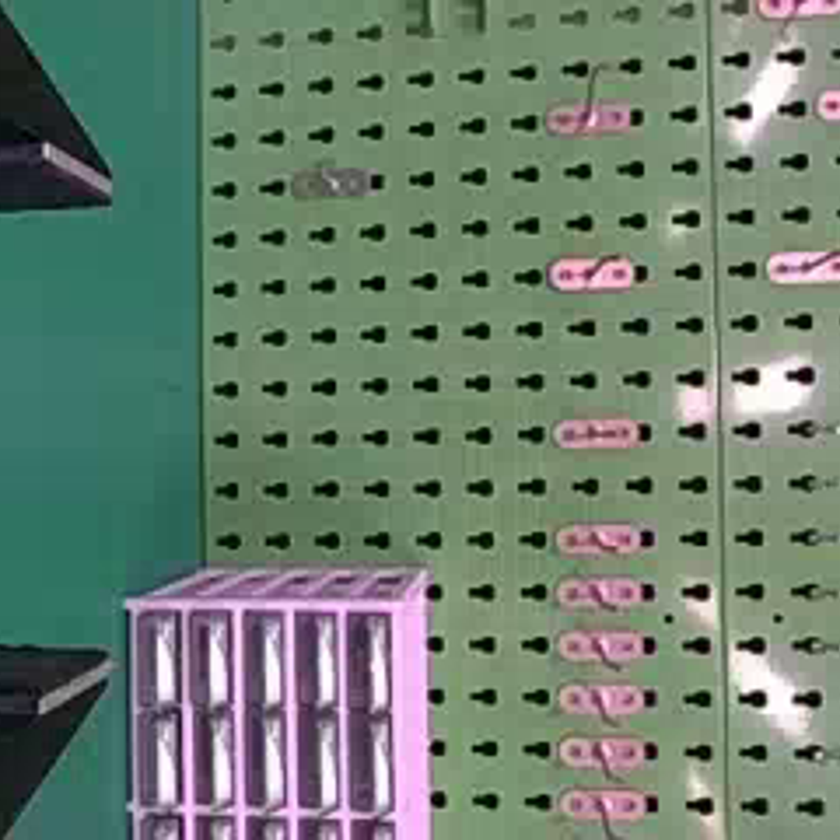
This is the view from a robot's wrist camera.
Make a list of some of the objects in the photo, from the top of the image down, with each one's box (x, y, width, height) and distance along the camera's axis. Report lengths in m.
1. pink pegboard hook: [546, 63, 91, 73]; 0.718 m
2. pink pegboard hook: [546, 256, 91, 38]; 0.710 m
3. pink pegboard hook: [553, 420, 95, 32]; 0.714 m
4. pink pegboard hook: [556, 525, 95, 31]; 0.715 m
5. pink storage rack: [126, 567, 304, 273]; 0.574 m
6. pink pegboard hook: [556, 578, 92, 34]; 0.714 m
7. pink pegboard hook: [556, 630, 92, 38]; 0.707 m
8. pink pegboard hook: [556, 682, 92, 42]; 0.709 m
9. pink pegboard hook: [556, 735, 92, 42]; 0.705 m
10. pink pegboard hook: [560, 791, 88, 31]; 0.706 m

